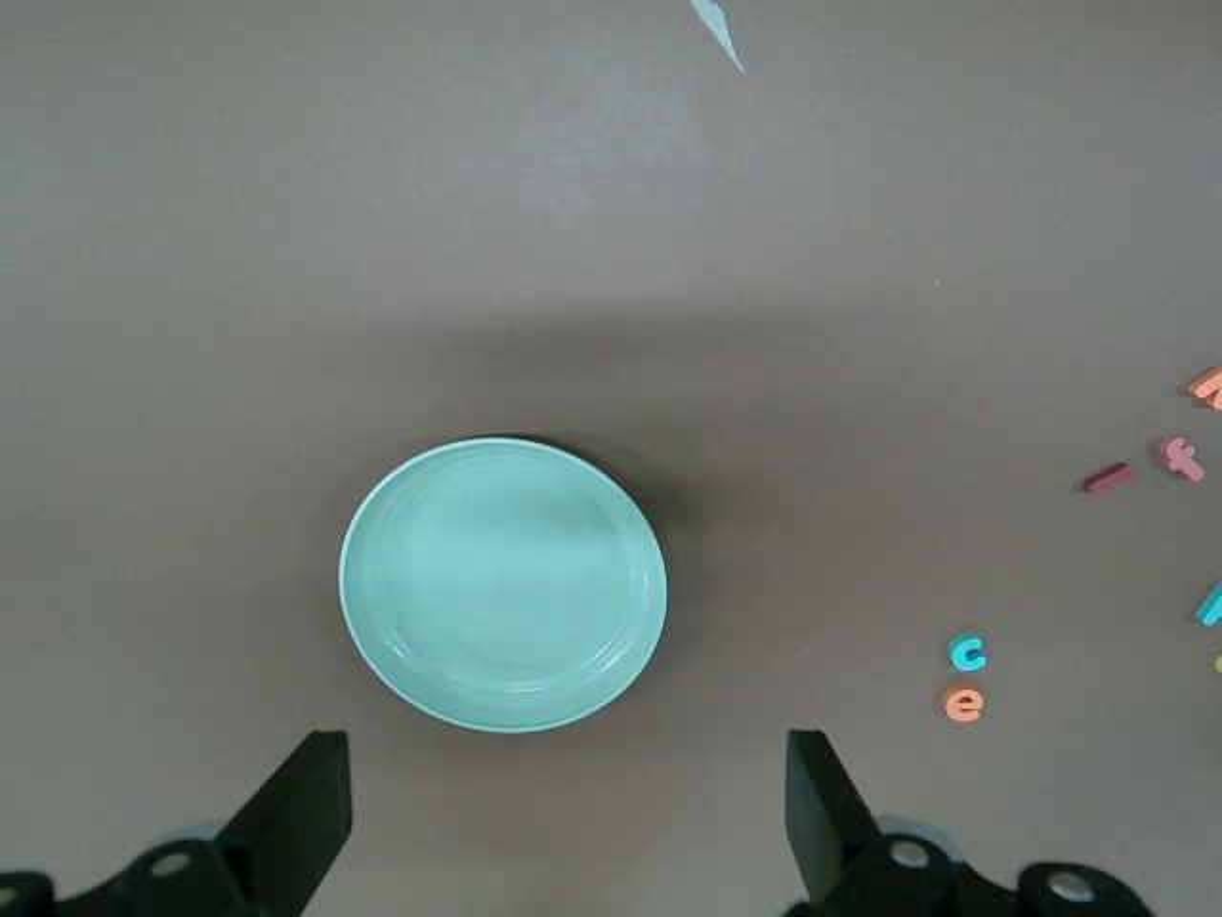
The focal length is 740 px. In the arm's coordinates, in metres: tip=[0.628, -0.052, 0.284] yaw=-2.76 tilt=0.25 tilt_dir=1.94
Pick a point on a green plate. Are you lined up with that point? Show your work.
Green plate: pixel (503, 583)
Going straight down, the gripper lands at: (598, 407)
Gap right in the picture ≈ -0.064 m
Gap up in the picture ≈ -0.110 m
Picture right, in the arm's axes = (cos(yaw), sin(yaw)) = (cos(-2.76), sin(-2.76)) = (-0.928, -0.372)
Picture up, in the arm's axes = (-sin(yaw), cos(yaw)) = (0.372, -0.928)
Move = gap right × picture right + gap up × picture up = -0.064 × (-0.928, -0.372) + (-0.110) × (0.372, -0.928) = (0.018, 0.126) m
Goal = tip + move = (0.628, -0.052) + (0.018, 0.126) = (0.646, 0.074) m
Length of the move = √(0.018² + 0.126²) = 0.127 m
Lined up (within 0.02 m)? 0.127 ≥ 0.02, so no
